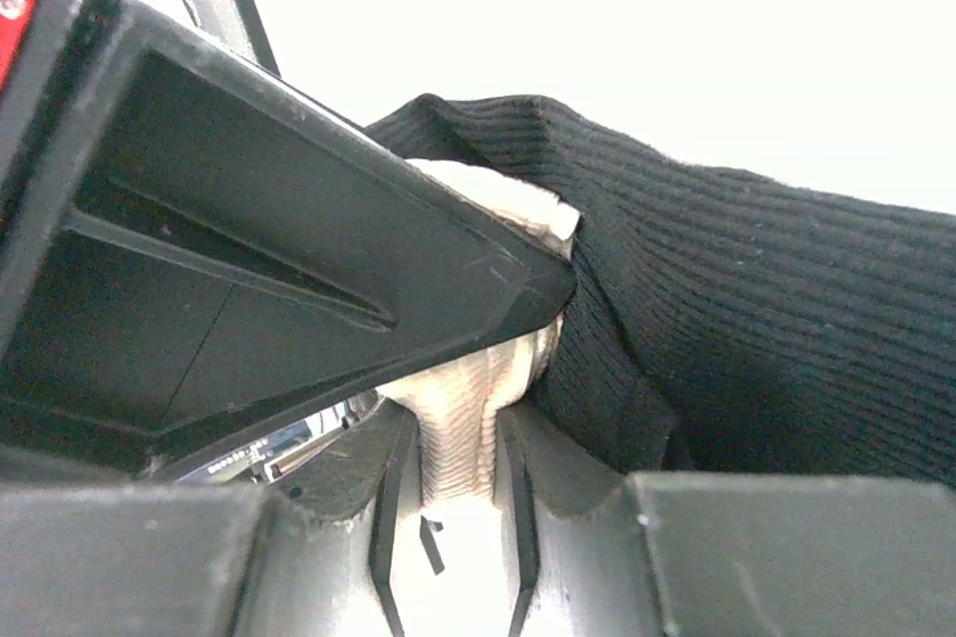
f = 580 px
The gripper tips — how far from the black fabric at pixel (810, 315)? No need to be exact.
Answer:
9 cm
